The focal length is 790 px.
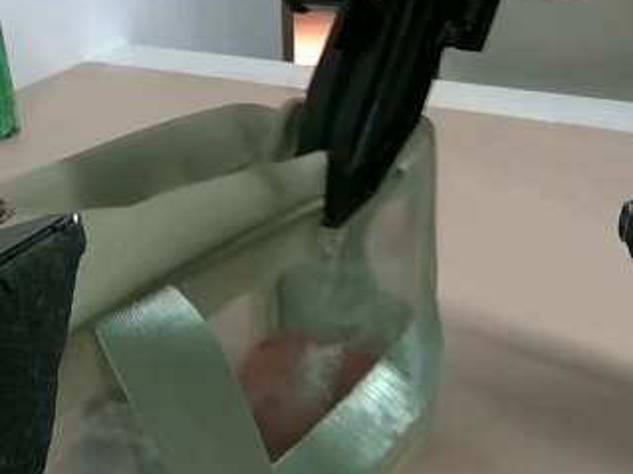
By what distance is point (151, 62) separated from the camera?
946 mm

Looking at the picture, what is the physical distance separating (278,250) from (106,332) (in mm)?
73

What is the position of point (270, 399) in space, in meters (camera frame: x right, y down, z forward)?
(-0.015, 0.052, 0.253)

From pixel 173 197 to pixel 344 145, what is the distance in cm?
6.2

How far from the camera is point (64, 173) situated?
0.22 metres

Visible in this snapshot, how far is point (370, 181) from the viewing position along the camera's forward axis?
243mm

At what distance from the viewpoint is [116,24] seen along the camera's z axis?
0.99 meters

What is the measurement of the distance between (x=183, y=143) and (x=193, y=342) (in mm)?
70

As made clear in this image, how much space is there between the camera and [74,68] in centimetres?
92.8

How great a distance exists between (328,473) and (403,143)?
11.6 cm

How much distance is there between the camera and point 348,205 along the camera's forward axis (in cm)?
24.1

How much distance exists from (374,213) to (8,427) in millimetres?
186

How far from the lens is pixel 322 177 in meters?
0.23

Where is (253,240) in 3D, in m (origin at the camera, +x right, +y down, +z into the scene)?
(-0.017, 0.001, 0.215)

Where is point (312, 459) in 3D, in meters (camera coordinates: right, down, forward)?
(-0.001, 0.074, 0.265)

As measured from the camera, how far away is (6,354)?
77 millimetres

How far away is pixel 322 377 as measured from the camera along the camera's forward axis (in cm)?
27.0

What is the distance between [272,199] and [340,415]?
0.310ft
